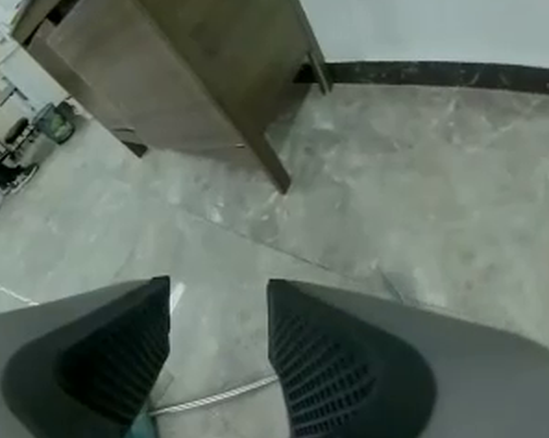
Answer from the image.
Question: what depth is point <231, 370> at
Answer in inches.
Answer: 25.0 inches

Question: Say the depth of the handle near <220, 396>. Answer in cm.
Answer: 61.2 centimeters

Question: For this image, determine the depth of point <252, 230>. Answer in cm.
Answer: 79.3 centimeters

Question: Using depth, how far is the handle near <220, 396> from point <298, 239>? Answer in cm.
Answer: 41.5 centimeters

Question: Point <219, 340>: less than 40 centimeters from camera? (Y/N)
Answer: N

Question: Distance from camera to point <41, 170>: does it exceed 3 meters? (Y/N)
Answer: N

